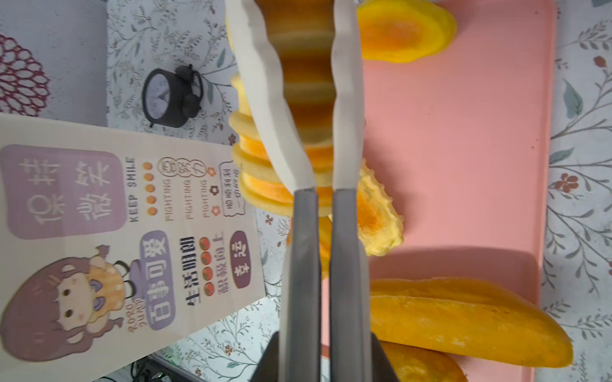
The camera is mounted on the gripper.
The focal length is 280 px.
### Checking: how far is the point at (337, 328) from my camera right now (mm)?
64

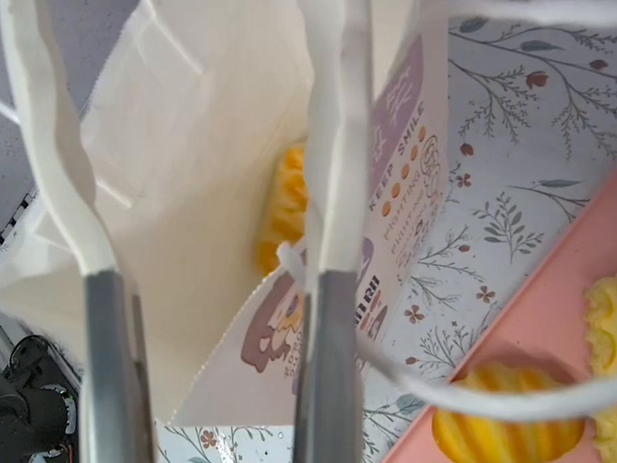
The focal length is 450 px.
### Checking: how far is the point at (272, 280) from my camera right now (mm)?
155

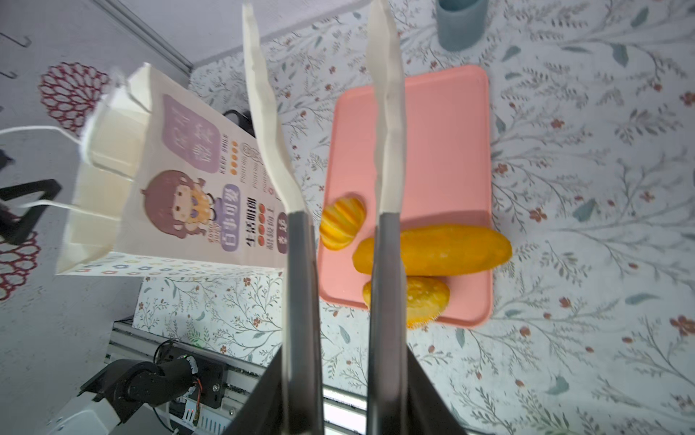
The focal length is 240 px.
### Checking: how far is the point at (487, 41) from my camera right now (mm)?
407

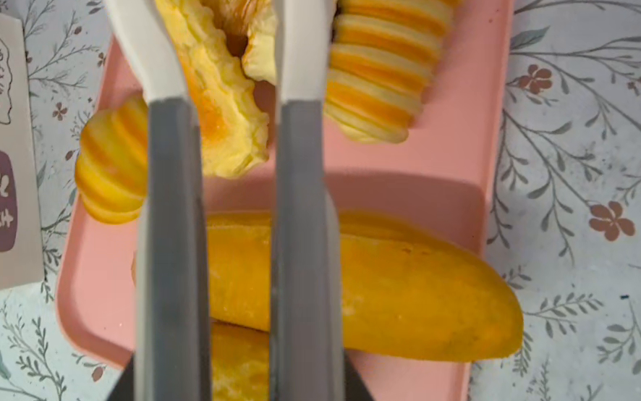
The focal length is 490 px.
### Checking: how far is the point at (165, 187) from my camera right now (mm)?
73

